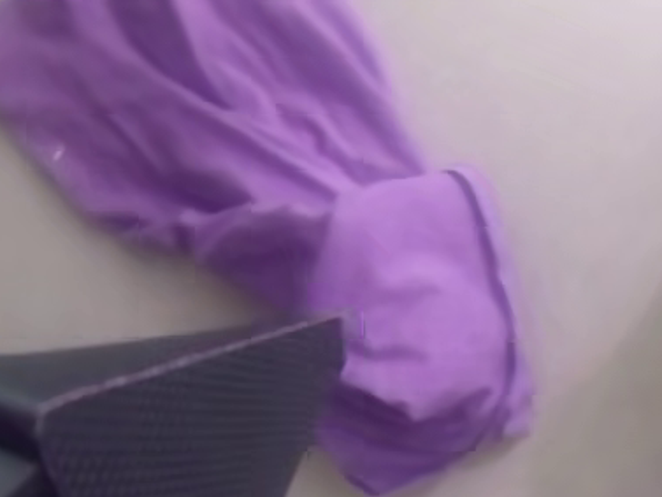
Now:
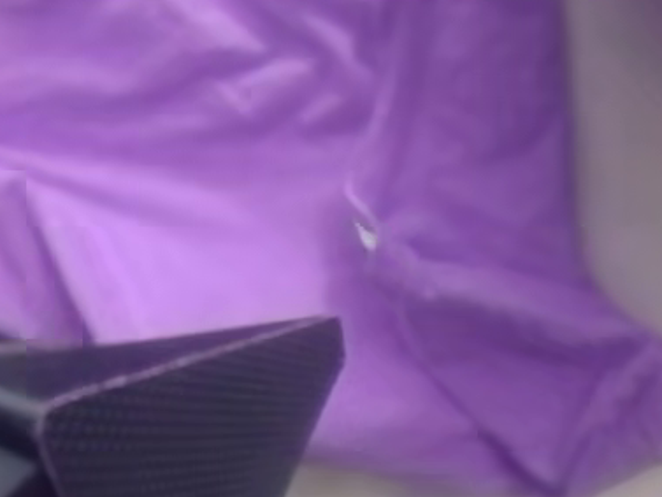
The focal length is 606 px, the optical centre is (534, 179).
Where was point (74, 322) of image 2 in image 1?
hidden
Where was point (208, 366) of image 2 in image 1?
on the gripper
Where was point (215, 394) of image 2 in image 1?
on the gripper
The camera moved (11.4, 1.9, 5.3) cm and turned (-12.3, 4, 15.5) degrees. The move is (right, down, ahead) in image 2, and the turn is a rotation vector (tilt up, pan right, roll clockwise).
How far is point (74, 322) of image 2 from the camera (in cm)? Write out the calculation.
In image 1: hidden, so can't triangulate
Estimated depth ≈ 23.0 cm
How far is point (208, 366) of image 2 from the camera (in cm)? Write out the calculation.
In image 1: it moves with the camera, so can't triangulate
Estimated depth ≈ 6.4 cm
